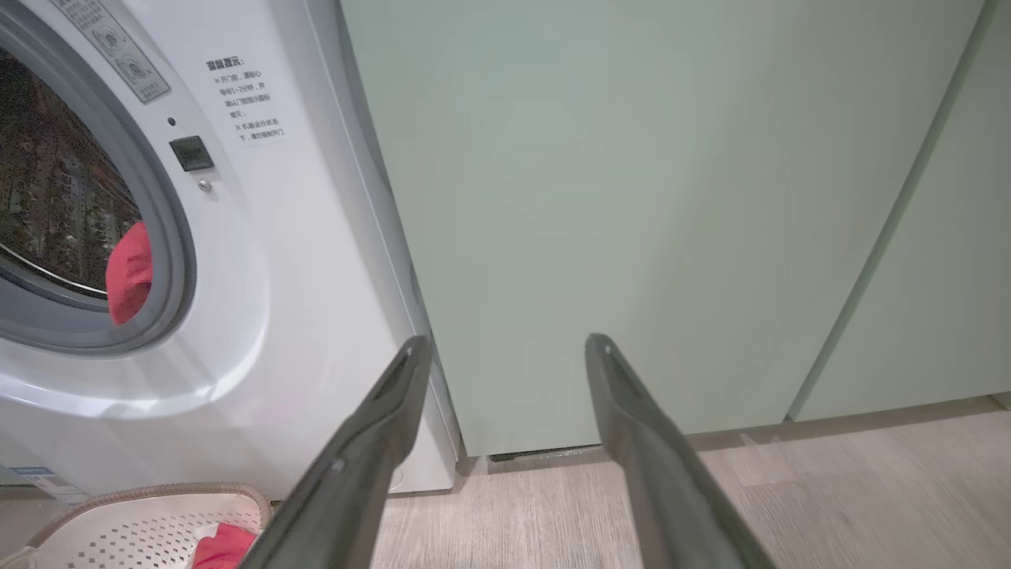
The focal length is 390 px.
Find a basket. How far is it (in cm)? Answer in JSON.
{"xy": [128, 530], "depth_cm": 47.9}
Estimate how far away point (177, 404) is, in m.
0.43
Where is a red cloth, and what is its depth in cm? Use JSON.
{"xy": [128, 269], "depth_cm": 38.2}
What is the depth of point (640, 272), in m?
0.36
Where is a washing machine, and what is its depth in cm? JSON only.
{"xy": [187, 125], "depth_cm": 26.5}
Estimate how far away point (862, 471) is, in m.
0.55
